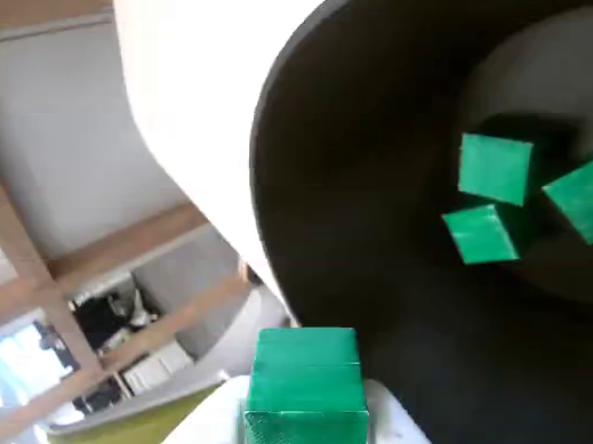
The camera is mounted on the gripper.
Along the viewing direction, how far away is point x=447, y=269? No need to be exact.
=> 19 cm
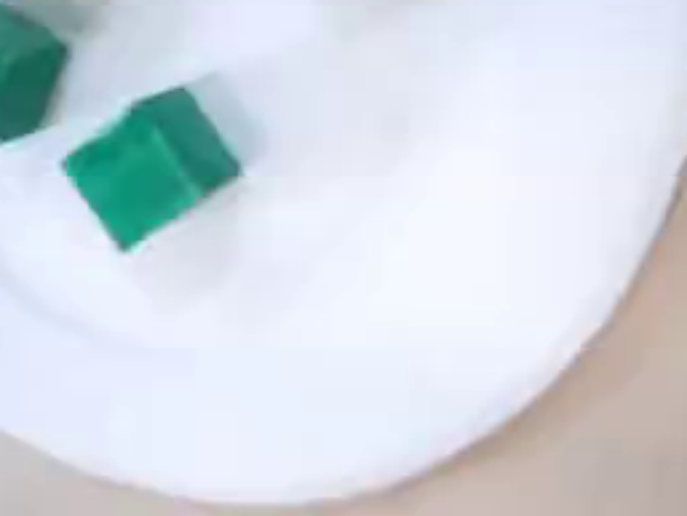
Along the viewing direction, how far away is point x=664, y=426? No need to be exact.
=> 21 cm
